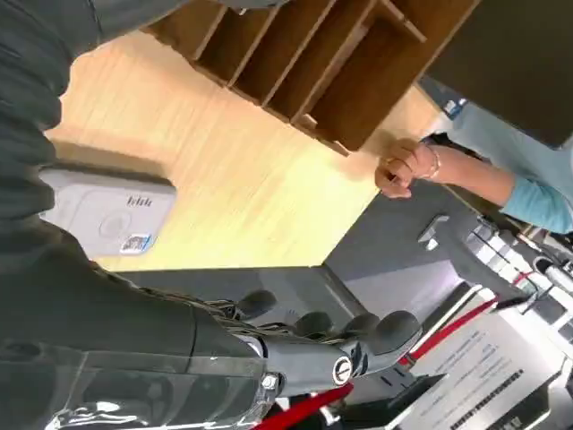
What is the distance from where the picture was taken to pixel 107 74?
0.30m

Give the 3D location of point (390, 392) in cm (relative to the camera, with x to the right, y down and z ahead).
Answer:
(35.6, 60.5, 128.1)

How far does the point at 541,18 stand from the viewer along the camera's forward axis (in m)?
0.30

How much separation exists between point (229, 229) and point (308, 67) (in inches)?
11.22

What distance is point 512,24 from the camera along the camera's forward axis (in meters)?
0.32

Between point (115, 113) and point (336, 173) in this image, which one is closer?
point (115, 113)

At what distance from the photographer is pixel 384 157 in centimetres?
61.7

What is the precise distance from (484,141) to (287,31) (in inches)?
29.36

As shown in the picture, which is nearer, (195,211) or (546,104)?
(546,104)

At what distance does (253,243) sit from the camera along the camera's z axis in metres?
0.57

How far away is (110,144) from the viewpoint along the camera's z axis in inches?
13.41

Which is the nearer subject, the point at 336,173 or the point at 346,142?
the point at 346,142

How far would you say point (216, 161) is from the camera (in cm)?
42.2

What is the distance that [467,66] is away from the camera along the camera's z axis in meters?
0.34

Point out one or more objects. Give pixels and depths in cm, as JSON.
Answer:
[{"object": "pale grey sensor box", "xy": [109, 210], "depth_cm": 34.6}]

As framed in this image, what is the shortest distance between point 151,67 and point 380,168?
1.266ft

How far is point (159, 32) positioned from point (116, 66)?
0.07m

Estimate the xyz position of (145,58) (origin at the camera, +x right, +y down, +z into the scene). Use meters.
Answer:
(-0.108, -0.121, 0.309)
